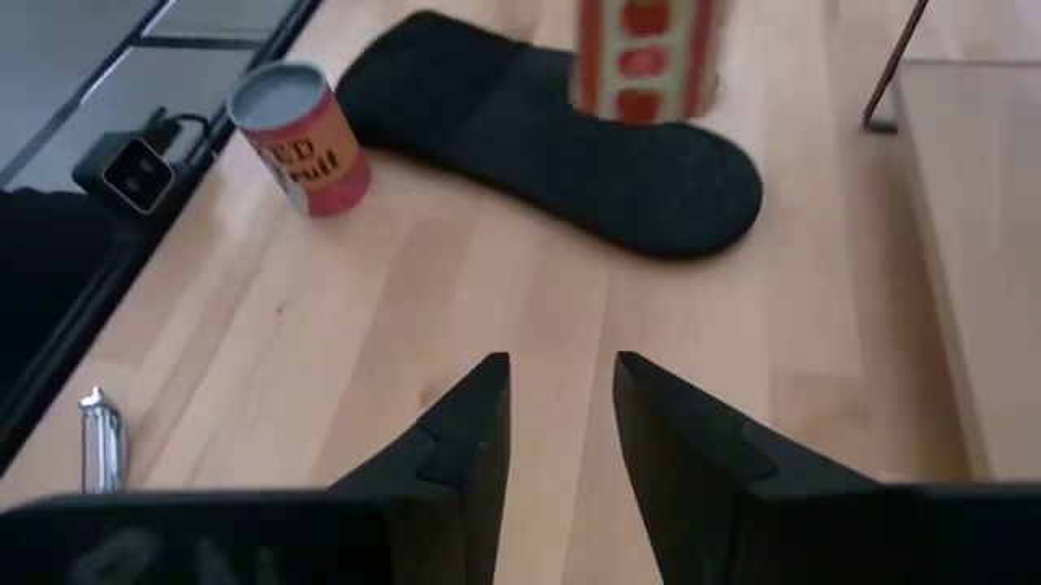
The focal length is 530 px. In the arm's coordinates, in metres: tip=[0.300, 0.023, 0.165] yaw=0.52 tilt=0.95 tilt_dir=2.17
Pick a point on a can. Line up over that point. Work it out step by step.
Can: pixel (287, 116)
Where the gripper would land: (582, 533)
Gap right in the picture ≈ -0.165 m
Gap up in the picture ≈ 0.226 m
Picture right, in the arm's axes = (cos(yaw), sin(yaw)) = (cos(0.52), sin(0.52)) = (0.868, 0.497)
Picture up, in the arm's axes = (-sin(yaw), cos(yaw)) = (-0.497, 0.868)
Move = gap right × picture right + gap up × picture up = -0.165 × (0.868, 0.497) + 0.226 × (-0.497, 0.868) = (-0.256, 0.114) m
New position = tip + move = (0.300, 0.023) + (-0.256, 0.114) = (0.044, 0.137) m
Distance to move = √((-0.256)² + 0.114²) = 0.280 m
Already lined up (within 0.02 m)? 0.280 ≥ 0.02, so no
